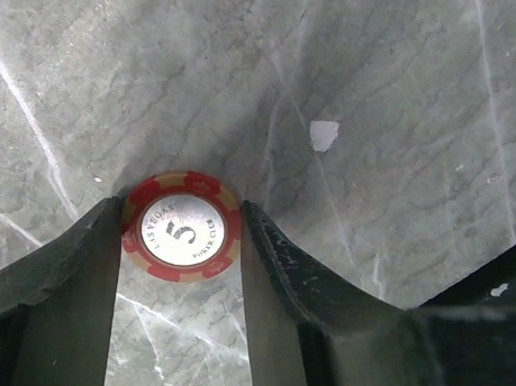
The red poker chip is located 2 millimeters from the end effector's fingertips.
